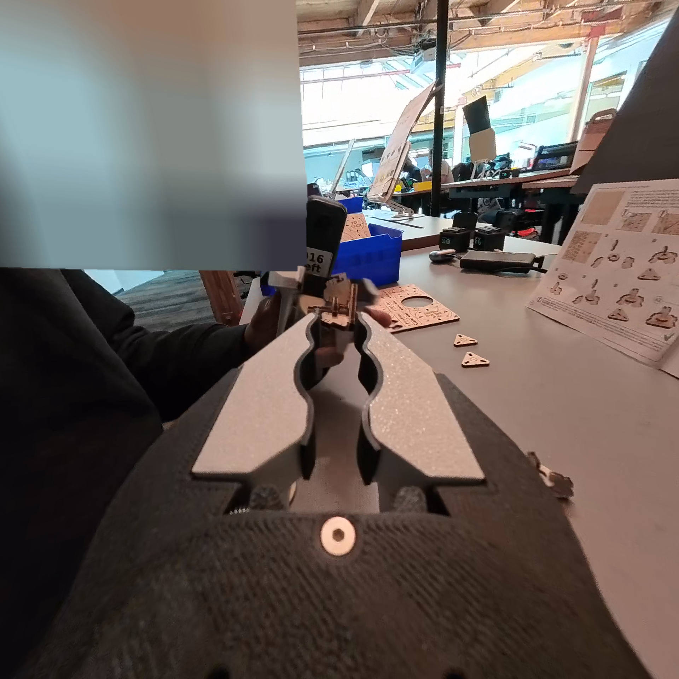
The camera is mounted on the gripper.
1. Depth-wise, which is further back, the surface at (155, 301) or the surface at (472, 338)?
The surface at (155, 301).
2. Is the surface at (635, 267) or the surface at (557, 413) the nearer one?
The surface at (557, 413).
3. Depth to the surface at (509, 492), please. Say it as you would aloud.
Six centimetres.
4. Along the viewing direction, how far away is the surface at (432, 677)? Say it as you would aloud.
Four centimetres.
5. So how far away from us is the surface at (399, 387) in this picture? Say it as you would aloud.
Nine centimetres.
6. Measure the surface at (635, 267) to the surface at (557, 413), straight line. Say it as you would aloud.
Twenty centimetres.
